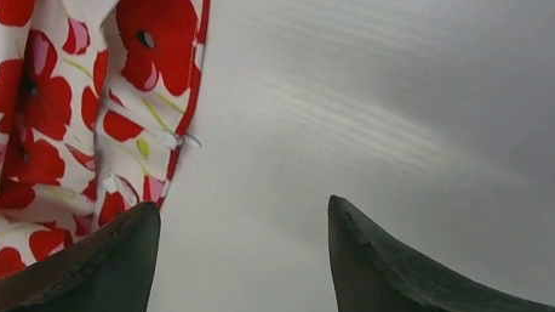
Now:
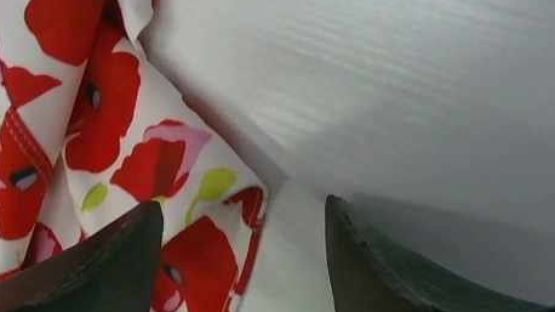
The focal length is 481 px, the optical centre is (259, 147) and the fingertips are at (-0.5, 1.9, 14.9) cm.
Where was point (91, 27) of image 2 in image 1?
out of view
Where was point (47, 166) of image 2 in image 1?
out of view
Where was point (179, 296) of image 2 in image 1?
[155, 69]
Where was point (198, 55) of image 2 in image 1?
out of view
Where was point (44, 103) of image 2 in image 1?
out of view
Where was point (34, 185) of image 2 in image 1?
out of view
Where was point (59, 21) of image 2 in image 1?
out of view
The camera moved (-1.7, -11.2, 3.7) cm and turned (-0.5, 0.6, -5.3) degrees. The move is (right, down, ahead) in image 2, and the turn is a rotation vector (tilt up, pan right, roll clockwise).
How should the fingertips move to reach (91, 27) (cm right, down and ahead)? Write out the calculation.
In image 1: out of view, so can't triangulate
Depth by eye ≈ 17.5 cm
Right of the camera = (x - centre x) × depth / focal length = (91 - 259) × 17.5 / 481 = -6.1 cm
Down from the camera = (y - centre y) × depth / focal length = (27 - 147) × 17.5 / 481 = -4.4 cm
Offset = (right, down, depth) - fingertips = (-6.1, -4.4, 17.5) - (-0.5, 1.9, 14.9) = (-5.6, -6.3, 2.6) cm
If I closed now, would that point be between the fingertips? no
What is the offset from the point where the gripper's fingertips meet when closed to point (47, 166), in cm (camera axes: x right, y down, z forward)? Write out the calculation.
In image 1: out of view, so can't triangulate
Depth by eye ≈ 19.3 cm
Right of the camera = (x - centre x) × depth / focal length = (47 - 259) × 19.3 / 481 = -8.5 cm
Down from the camera = (y - centre y) × depth / focal length = (166 - 147) × 19.3 / 481 = 0.8 cm
Offset = (right, down, depth) - fingertips = (-8.5, 0.8, 19.3) - (-0.5, 1.9, 14.9) = (-8.0, -1.1, 4.4) cm
If I closed now, would that point be between the fingertips? no
